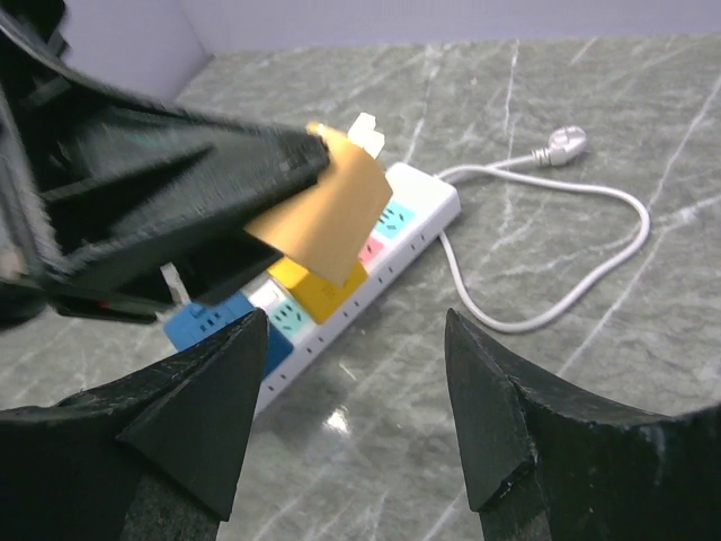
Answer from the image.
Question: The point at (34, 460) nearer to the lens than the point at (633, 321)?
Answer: yes

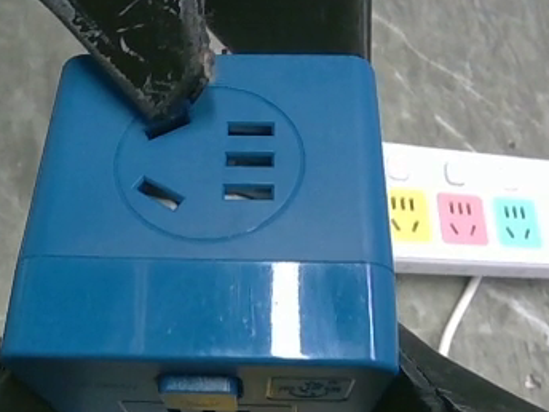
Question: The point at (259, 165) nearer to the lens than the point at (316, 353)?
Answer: no

